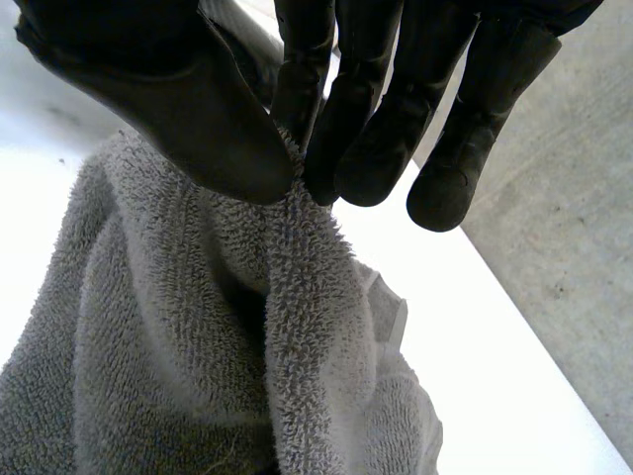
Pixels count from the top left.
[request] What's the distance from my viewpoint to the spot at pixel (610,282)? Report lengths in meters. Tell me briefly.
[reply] The camera sees the spot at pixel (610,282) at a depth of 0.597 meters.
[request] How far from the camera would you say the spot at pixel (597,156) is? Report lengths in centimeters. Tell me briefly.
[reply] The camera sees the spot at pixel (597,156) at a depth of 61.6 centimeters.
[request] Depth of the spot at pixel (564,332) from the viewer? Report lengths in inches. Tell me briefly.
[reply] The estimated depth of the spot at pixel (564,332) from the camera is 25.1 inches.
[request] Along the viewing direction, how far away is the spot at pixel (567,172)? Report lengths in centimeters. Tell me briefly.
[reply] The spot at pixel (567,172) lies at roughly 64.5 centimeters from the camera.
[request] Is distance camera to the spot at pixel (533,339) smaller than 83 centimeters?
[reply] yes
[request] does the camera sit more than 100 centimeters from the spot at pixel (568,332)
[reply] no
